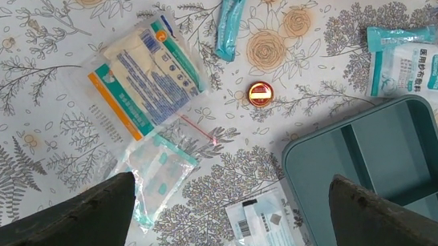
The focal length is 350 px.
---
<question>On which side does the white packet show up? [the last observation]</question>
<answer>right</answer>
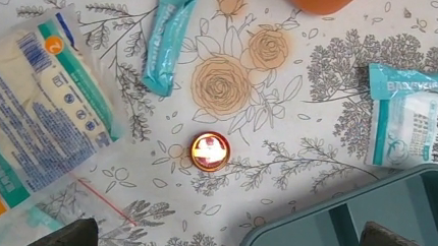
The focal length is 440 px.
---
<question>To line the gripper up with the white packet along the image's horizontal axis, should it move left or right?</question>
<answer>right</answer>
